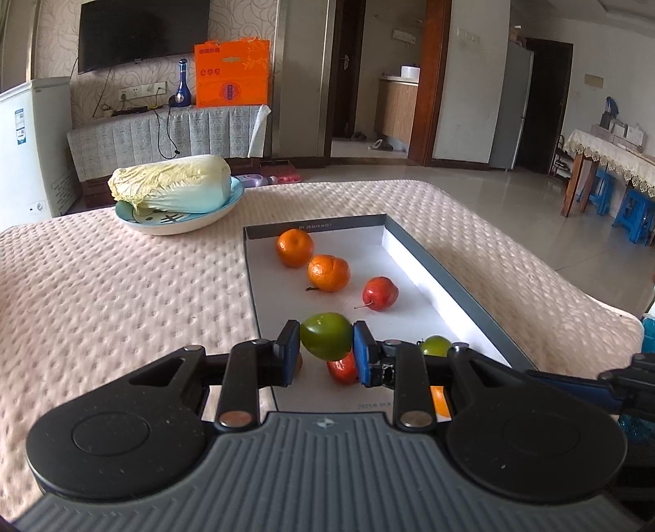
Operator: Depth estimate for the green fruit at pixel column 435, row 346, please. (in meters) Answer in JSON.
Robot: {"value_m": 0.21}
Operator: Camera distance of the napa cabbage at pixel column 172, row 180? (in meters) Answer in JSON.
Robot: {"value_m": 0.37}
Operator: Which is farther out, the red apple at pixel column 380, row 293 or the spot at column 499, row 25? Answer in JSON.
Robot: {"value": "spot at column 499, row 25"}
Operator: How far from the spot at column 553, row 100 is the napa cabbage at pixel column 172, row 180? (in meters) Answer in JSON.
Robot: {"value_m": 4.47}
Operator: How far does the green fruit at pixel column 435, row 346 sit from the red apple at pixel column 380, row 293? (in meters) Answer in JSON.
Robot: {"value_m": 0.07}
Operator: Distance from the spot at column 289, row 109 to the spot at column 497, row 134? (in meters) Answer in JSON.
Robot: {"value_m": 2.21}
